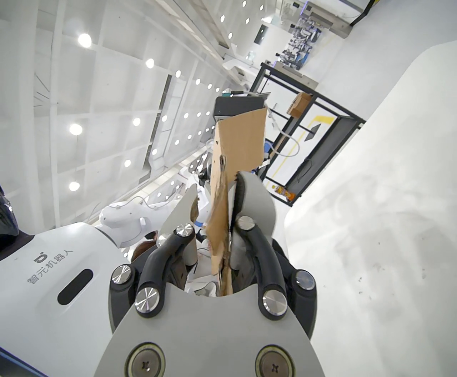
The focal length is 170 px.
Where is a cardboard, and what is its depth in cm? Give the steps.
Location: (302, 100)
Edges: (292, 116), (306, 93)
Span in the image = √((306 − 292)² + (116 − 93)²) = 27 px
Physical span ≈ 16.9 cm
Depth = focal length × physical span / span in the image = 170 × 16.9 / 27 = 106.4 cm
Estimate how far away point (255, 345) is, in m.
0.05
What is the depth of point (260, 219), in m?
0.10
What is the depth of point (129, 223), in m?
0.53
